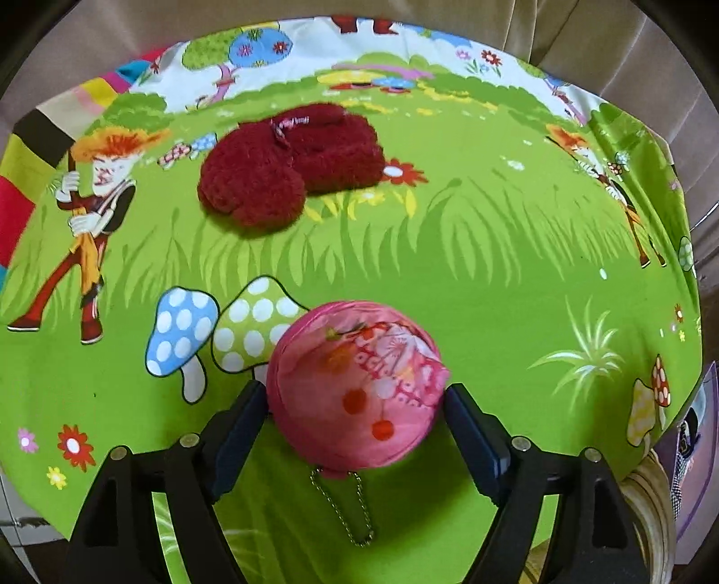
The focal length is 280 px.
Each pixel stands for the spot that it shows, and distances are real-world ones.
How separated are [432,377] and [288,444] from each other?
0.069 meters

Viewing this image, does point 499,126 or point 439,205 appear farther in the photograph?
point 499,126

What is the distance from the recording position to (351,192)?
166 millimetres

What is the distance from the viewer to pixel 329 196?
163 mm

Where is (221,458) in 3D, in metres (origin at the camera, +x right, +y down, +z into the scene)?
(-0.039, 0.044, 0.067)

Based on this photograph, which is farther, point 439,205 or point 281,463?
point 439,205

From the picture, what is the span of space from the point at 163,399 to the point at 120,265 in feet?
0.344

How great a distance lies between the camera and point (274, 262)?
0.144 meters

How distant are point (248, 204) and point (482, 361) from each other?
144mm

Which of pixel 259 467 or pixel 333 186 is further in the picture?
pixel 333 186

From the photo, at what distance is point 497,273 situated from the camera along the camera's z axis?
0.492ft

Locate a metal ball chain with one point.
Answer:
(366, 540)

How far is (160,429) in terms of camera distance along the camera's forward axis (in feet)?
0.350

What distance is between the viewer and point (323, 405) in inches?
3.80

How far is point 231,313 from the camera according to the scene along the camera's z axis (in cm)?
13.2

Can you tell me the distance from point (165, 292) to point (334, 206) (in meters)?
0.114

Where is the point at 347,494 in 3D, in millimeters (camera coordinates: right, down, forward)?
(-3, 81, 103)

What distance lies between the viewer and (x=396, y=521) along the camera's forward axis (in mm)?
99
